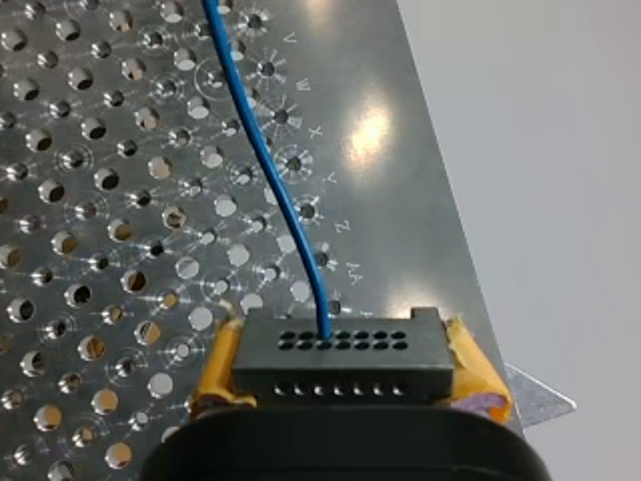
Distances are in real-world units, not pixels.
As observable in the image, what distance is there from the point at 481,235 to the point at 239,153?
113mm

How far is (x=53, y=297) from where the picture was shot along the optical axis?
22.3 centimetres

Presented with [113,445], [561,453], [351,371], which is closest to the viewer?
[351,371]

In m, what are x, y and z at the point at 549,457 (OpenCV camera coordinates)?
(0.101, 0.095, 0.261)

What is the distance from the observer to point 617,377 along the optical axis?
271 millimetres

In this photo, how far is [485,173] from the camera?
0.273 m

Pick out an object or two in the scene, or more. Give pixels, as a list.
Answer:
- black connector [343,359]
- thin blue cable [267,165]

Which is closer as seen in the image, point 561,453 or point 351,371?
point 351,371

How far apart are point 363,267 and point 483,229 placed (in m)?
0.065

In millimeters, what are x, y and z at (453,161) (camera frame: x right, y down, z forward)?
(60, -35, 271)

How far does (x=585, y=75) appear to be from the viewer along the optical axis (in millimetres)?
286

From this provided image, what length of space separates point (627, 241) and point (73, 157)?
0.244m

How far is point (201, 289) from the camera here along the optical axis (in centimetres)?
23.1

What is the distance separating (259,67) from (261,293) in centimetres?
9.2

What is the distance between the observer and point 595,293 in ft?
0.901

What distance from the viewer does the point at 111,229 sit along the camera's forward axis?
0.229m

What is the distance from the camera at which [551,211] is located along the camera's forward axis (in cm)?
27.6

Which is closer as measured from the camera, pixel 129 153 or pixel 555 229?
pixel 129 153
